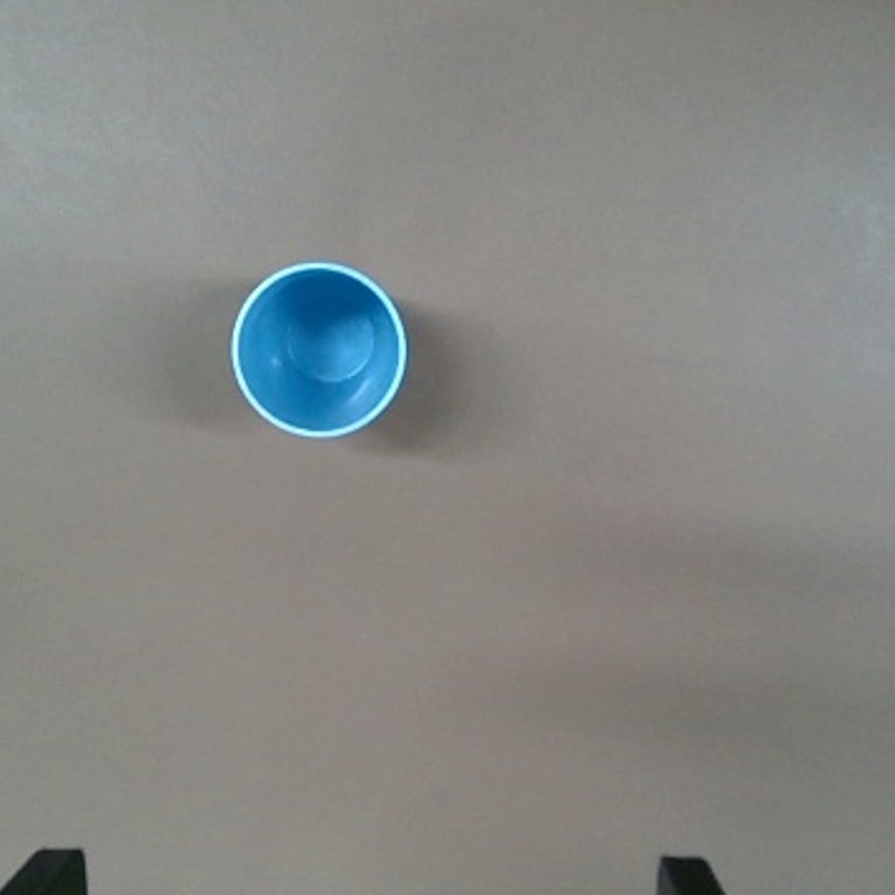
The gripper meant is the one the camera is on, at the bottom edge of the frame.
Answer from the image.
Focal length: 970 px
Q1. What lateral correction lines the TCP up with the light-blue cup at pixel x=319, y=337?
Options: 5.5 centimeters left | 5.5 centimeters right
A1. 5.5 centimeters left

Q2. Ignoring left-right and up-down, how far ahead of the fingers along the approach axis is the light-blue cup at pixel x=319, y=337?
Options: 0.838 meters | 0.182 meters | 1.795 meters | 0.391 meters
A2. 0.391 meters

